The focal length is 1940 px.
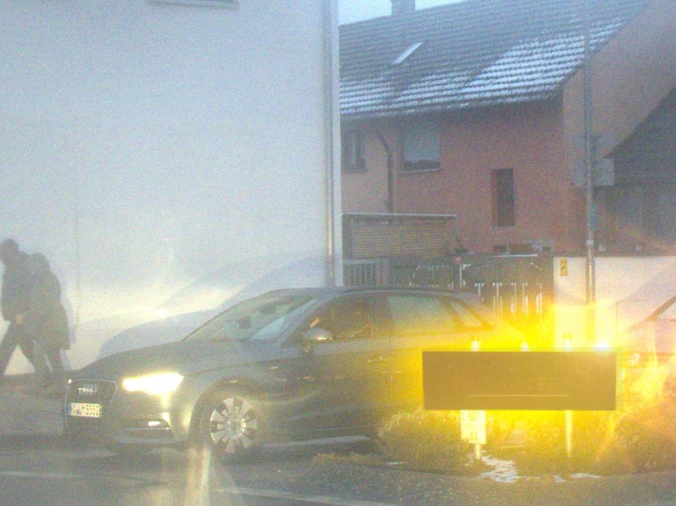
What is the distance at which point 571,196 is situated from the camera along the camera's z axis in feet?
157

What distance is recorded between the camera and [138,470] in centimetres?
1486

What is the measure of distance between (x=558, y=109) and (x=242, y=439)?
112 ft

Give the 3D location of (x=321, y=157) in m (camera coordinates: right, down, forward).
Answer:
(-0.22, -1.26, 25.66)

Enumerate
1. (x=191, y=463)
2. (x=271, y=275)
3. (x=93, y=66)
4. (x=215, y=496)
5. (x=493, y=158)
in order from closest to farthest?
(x=215, y=496) → (x=191, y=463) → (x=93, y=66) → (x=271, y=275) → (x=493, y=158)

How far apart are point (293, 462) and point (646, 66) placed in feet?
114

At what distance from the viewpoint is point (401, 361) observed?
43.0 ft

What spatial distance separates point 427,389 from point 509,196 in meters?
37.4

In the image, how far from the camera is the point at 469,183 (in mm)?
51545

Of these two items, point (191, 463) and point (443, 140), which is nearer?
point (191, 463)

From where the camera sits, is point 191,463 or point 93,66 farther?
point 93,66

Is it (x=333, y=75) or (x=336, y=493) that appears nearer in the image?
(x=336, y=493)

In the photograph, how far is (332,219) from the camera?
25730 millimetres

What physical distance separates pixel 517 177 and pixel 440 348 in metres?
37.2

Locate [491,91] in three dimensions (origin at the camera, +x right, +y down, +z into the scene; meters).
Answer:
(4.01, -4.19, 50.57)

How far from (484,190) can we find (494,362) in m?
38.3

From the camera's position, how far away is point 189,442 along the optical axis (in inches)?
586

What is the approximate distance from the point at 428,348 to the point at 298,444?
1.10 metres

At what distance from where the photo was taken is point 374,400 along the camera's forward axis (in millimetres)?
13104

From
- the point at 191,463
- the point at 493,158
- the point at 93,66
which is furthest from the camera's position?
the point at 493,158

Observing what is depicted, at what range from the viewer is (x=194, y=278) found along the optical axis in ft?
79.9

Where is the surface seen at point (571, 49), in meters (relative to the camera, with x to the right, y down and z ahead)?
(6.04, -5.24, 50.12)

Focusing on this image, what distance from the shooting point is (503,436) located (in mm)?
14512
